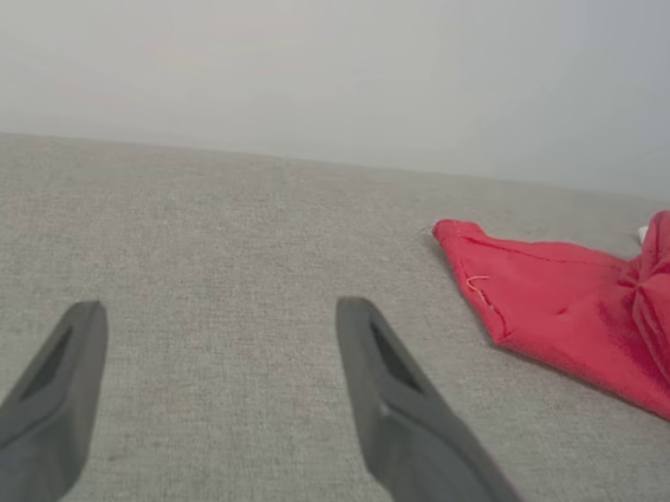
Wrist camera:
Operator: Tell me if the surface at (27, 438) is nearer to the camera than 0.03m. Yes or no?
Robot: no
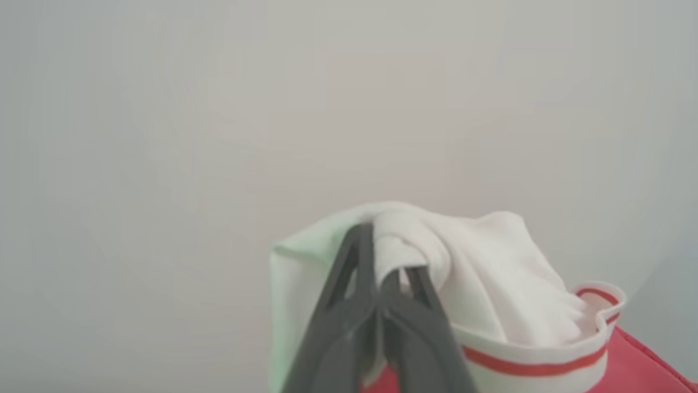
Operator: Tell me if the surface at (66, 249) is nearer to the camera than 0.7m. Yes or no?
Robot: yes
